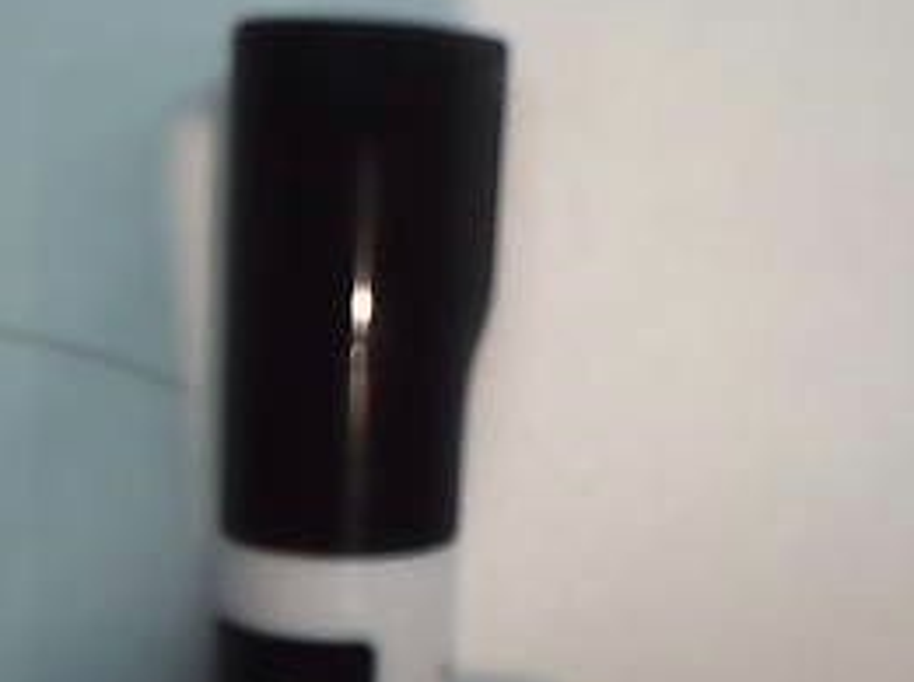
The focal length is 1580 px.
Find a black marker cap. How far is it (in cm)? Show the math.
Pixel: (365, 124)
Opposite edges: (339, 549), (372, 22)
Size in the image = sqrt((372 - 339)**2 + (549 - 22)**2) = 528 px
Actual size ~ 2.7 cm
Distance = focal length * actual size / size in the image = 1580 * 2.7 / 528 = 8.1 cm
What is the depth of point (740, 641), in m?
0.102
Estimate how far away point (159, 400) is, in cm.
9.6
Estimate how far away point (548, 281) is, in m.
0.098
